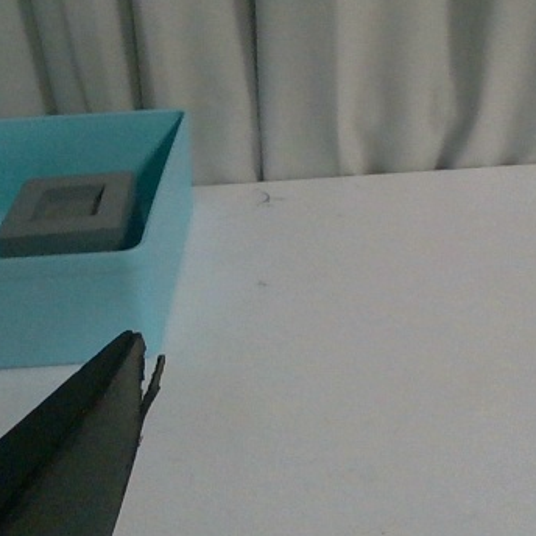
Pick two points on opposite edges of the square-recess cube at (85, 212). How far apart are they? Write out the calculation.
Actual span ≈ 9.3 cm
Edges: (5, 218), (131, 210)
Apparent span = sqrt((131 - 5)^2 + (218 - 210)^2) = 126 px
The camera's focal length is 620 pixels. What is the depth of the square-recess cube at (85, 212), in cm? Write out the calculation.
Distance = focal length * actual span / apparent span = 620 * 9.3 / 126 = 45.8 cm
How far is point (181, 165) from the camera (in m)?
0.55
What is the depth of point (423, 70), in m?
0.63
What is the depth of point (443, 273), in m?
0.54
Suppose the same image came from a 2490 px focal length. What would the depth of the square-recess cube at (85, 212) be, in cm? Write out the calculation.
Distance = focal length * actual span / apparent span = 2490 * 9.3 / 126 = 183.8 cm
